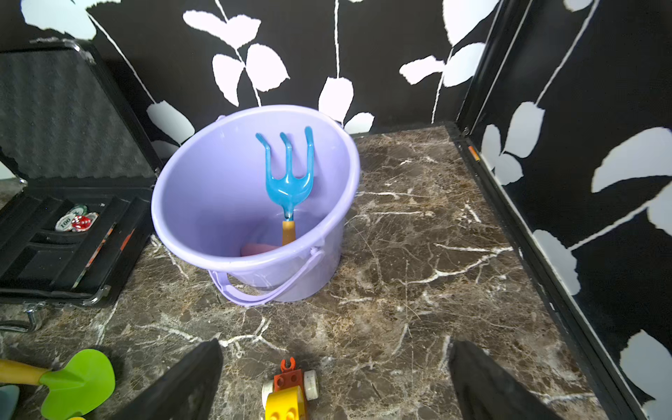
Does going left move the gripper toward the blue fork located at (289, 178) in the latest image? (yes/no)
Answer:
yes
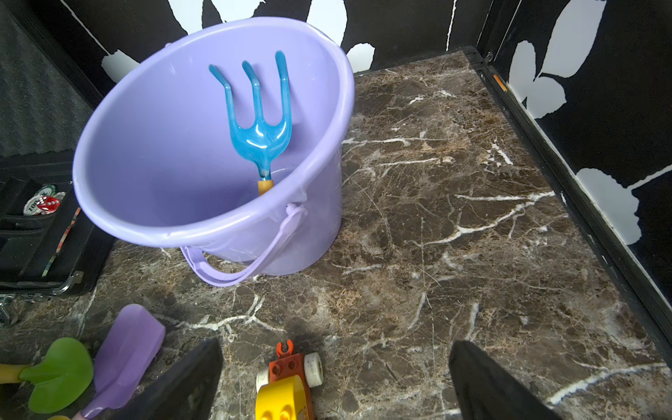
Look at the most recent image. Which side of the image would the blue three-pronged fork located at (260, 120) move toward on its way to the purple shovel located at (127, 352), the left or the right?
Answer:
left
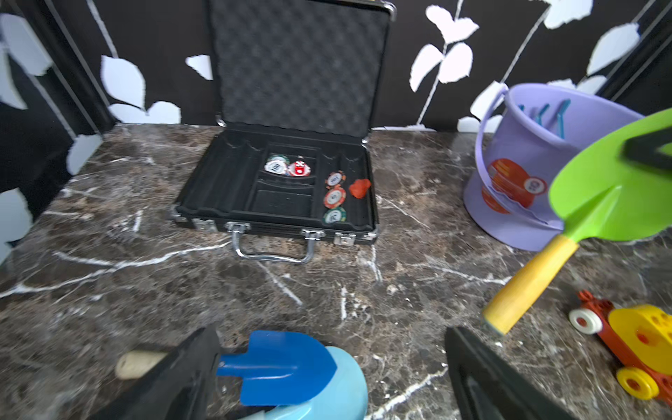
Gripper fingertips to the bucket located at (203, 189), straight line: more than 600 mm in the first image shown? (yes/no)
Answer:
no
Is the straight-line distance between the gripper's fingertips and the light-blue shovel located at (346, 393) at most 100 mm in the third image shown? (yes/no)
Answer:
no
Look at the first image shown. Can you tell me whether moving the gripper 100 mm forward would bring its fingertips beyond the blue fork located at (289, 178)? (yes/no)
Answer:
no
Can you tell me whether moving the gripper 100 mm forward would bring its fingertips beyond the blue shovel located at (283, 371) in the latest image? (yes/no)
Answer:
yes
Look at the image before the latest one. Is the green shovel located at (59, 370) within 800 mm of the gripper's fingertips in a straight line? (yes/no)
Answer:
yes
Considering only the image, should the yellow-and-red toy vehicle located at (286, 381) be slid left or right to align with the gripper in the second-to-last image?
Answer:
right
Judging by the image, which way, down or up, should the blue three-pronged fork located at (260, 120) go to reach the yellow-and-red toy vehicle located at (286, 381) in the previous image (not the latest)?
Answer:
down
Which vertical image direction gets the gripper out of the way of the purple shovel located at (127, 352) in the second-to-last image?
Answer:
up
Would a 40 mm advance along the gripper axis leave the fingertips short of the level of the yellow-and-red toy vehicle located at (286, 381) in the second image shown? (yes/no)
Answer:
yes
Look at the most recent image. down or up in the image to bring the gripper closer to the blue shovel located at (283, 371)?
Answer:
down
